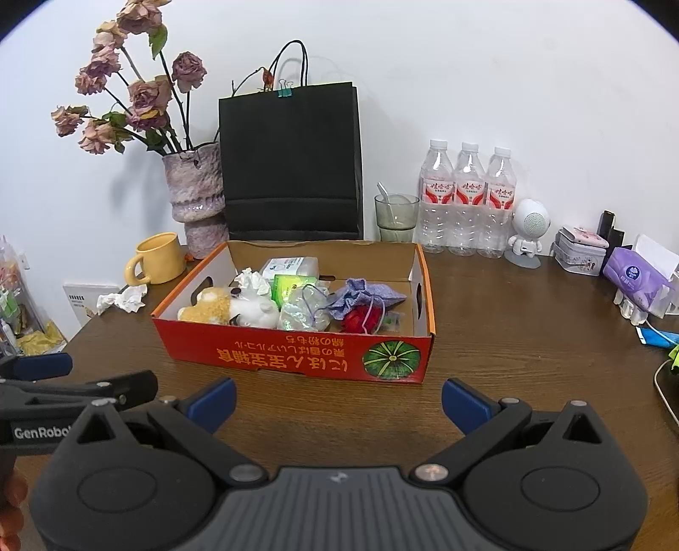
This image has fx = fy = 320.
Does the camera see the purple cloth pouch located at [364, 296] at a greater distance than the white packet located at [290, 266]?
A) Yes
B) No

B) No

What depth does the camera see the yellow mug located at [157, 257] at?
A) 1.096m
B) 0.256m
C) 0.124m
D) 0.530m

D) 0.530m

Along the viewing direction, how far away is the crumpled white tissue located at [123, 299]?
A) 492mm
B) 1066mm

A) 492mm

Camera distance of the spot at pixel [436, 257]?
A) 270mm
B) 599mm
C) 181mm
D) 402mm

B) 599mm

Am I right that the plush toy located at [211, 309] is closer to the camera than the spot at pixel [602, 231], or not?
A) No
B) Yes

B) Yes

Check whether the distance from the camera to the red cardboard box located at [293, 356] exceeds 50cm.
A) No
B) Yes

A) No

